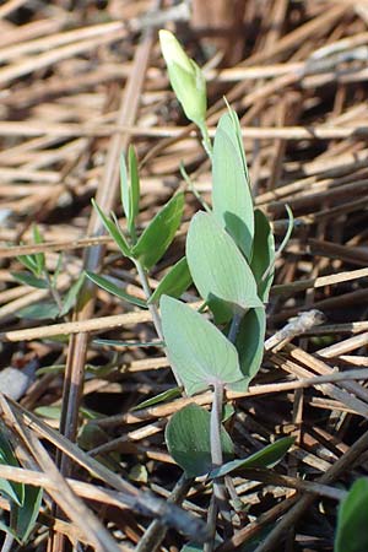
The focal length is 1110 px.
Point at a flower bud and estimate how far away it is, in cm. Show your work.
Location: (184, 79)
Edge pixels: (164, 31), (203, 123)
Size in the image = √((203 - 164)² + (123 - 31)²) = 100 px
Physical size ≈ 1.3 cm
Depth = focal length · physical size / size in the image = 1110 · 1.3 / 100 = 14.4 cm
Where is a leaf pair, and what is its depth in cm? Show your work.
Location: (200, 445)
Edge pixels: (166, 434), (279, 461)
Size in the image = √((279 - 166)² + (461 - 434)²) = 116 px
Physical size ≈ 1.3 cm
Depth = focal length · physical size / size in the image = 1110 · 1.3 / 116 = 12.4 cm
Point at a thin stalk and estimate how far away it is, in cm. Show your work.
Location: (218, 452)
Edge pixels: (215, 384), (227, 525)
Size in the image = √((227 - 215)² + (525 - 384)²) = 142 px
Physical size ≈ 1.6 cm
Depth = focal length · physical size / size in the image = 1110 · 1.6 / 142 = 12.5 cm
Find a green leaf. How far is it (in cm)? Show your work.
Location: (232, 184)
Edge pixels: (223, 115), (247, 258)
Size in the image = √((247 - 223)² + (258 - 115)²) = 145 px
Physical size ≈ 1.6 cm
Depth = focal length · physical size / size in the image = 1110 · 1.6 / 145 = 12.2 cm
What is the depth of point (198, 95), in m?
0.143
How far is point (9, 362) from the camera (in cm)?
16.1
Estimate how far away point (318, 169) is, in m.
0.172
